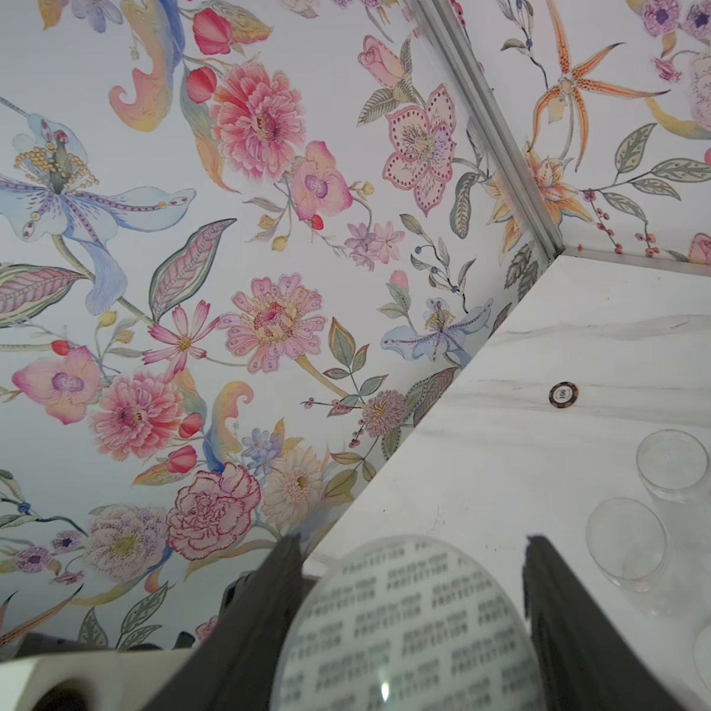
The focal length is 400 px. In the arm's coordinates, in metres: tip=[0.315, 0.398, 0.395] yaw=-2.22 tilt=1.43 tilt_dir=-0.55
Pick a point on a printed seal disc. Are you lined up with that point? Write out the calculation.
Printed seal disc: at (405, 621)
Spot straight below the gripper: (415, 567)
Error right in the image ≈ 0.004 m
Error up in the image ≈ -0.014 m
Image right, in the arm's axes = (cos(yaw), sin(yaw)) = (cos(-2.22), sin(-2.22)) = (-0.605, -0.797)
Image up, in the arm's axes = (-sin(yaw), cos(yaw)) = (0.797, -0.605)
Move = error right × image right + error up × image up = 0.004 × (-0.605, -0.797) + (-0.014) × (0.797, -0.605) = (-0.014, 0.005) m
Goal = tip + move = (0.315, 0.398) + (-0.014, 0.005) = (0.301, 0.403) m
Distance to move = √((-0.014)² + 0.005²) = 0.015 m
Lined up (within 0.02 m)? 0.015 < 0.02, so yes
